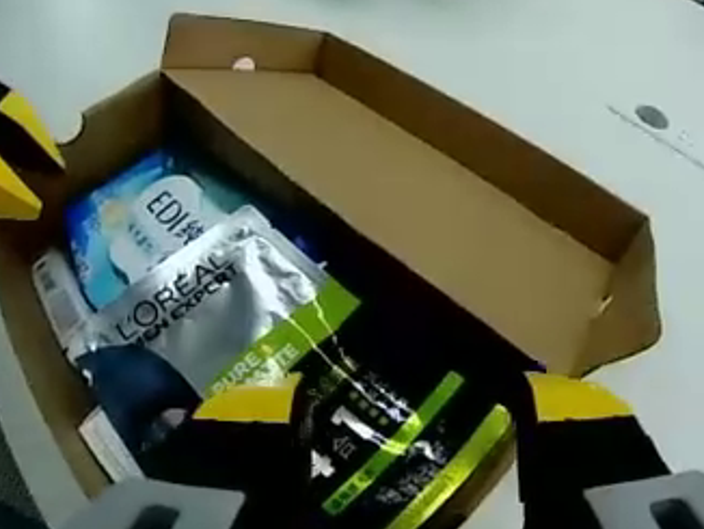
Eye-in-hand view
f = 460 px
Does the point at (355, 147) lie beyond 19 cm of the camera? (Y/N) Y
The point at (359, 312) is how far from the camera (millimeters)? I'd estimate 191 mm.
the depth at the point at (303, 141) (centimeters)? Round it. Roughly 25 cm.
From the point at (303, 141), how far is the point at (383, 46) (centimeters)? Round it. ~26 cm
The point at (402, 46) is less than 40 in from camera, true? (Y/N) Y
